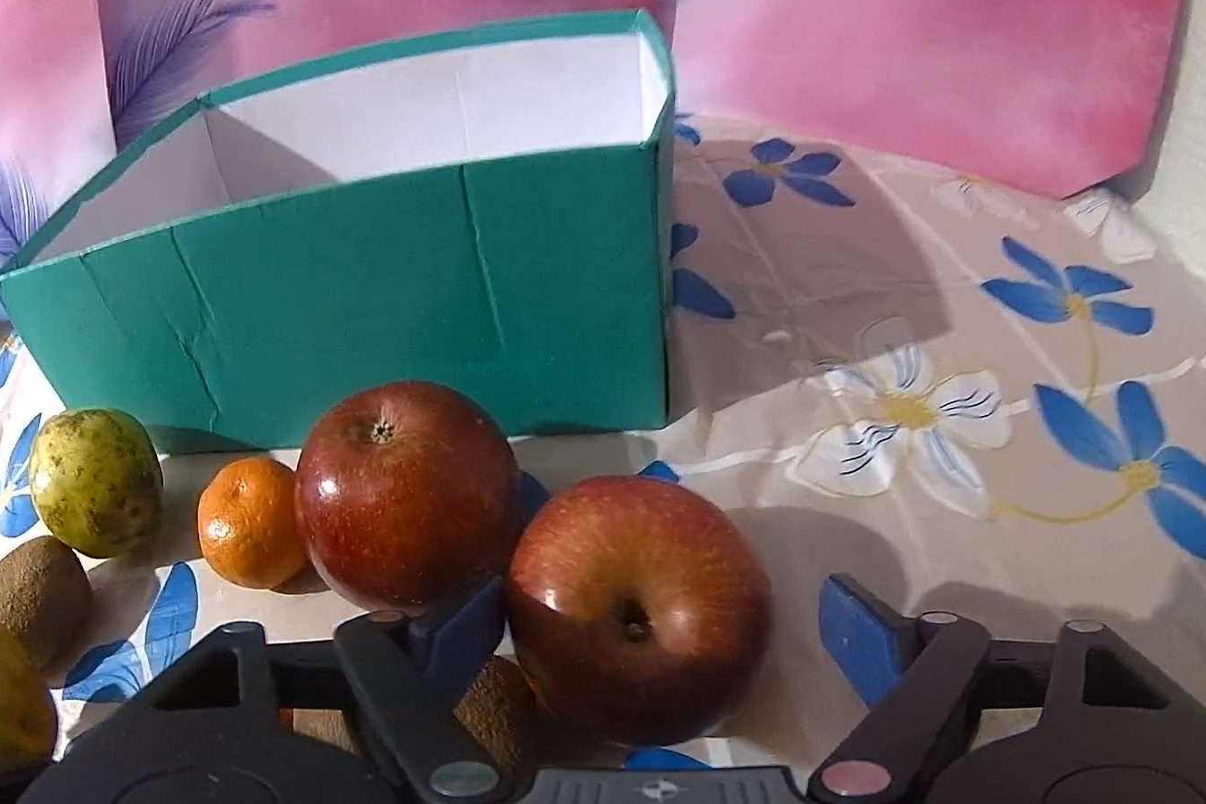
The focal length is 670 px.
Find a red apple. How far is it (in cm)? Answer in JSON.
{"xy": [639, 597], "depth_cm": 14.0}
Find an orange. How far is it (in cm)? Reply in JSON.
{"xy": [251, 545], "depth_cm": 17.7}
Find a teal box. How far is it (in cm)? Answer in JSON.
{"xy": [455, 207], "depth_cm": 16.8}
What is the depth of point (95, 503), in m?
0.172
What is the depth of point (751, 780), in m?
0.056
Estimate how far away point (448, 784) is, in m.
0.054
